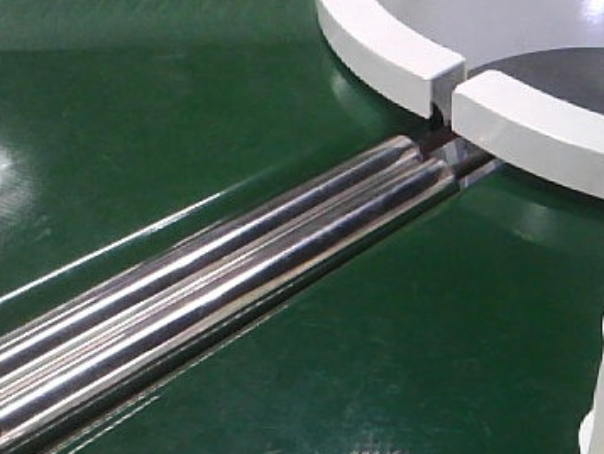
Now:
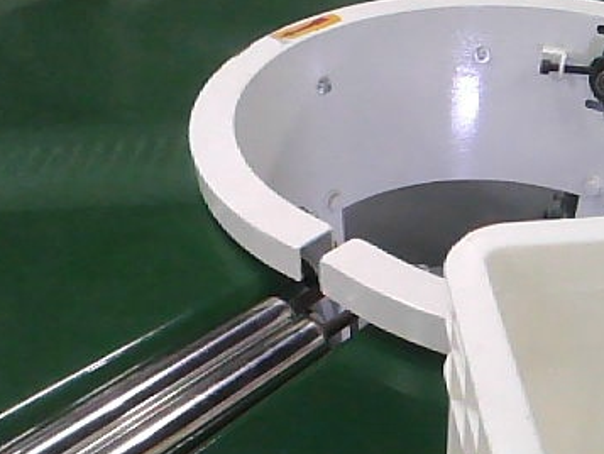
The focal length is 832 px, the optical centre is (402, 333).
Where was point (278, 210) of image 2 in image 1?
[406, 43]
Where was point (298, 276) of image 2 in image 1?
[427, 114]
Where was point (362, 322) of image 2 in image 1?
[497, 162]
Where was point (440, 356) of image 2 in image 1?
[581, 193]
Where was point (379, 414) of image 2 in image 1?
[515, 252]
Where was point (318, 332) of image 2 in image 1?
[448, 173]
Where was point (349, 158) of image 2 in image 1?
[469, 18]
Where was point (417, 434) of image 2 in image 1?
[556, 274]
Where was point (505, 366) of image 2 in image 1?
out of view
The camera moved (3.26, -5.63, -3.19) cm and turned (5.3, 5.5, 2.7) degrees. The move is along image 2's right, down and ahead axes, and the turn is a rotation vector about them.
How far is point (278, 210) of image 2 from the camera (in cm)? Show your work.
In image 1: (406, 43)
Lens distortion: small
Without the rotation = (406, 43) rotated by (-5.3, -5.5, -2.7) degrees = (315, 128)
Disparity in y = 128 - 210 = -82 px
Pixels from centre = 128 - 333 = -205 px
Depth = (focal length × move down - pixels from centre × move ahead) / disparity = (832 × (-5.63) - (-205) × (-3.19)) / (-82) = (-4684.16 - 653.95) / (-82) = -5338.11 / (-82) = 65.1 cm
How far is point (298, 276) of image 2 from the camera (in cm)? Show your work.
In image 1: (427, 114)
Lens distortion: small
Without the rotation = (427, 114) rotated by (-5.3, -5.5, -2.7) degrees = (339, 195)
Disparity in y = 195 - 276 = -81 px
Pixels from centre = 195 - 333 = -138 px
Depth = (focal length × move down - pixels from centre × move ahead) / disparity = (832 × (-5.63) - (-138) × (-3.19)) / (-81) = (-4684.16 - 440.22) / (-81) = -5124.38 / (-81) = 63.3 cm
